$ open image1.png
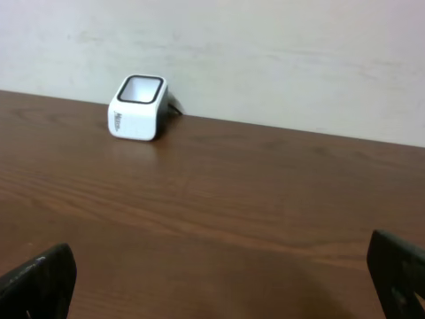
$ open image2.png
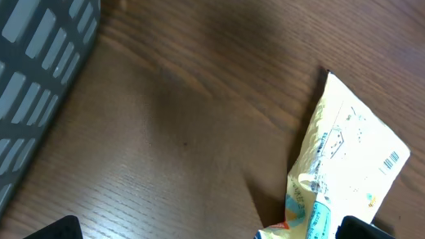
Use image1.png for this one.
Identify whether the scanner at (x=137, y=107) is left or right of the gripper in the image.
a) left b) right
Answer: a)
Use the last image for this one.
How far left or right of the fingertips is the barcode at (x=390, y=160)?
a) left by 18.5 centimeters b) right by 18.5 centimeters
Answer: b)
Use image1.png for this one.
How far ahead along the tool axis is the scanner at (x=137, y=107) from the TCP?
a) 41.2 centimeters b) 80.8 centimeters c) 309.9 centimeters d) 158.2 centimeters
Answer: a)
